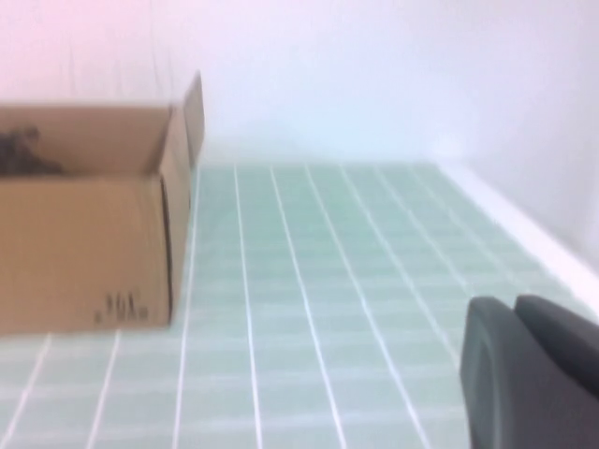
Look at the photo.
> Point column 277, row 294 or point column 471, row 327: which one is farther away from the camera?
point column 277, row 294
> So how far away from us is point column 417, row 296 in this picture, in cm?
roughly 47.4 centimetres
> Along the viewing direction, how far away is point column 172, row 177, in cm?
roughly 42.4 centimetres
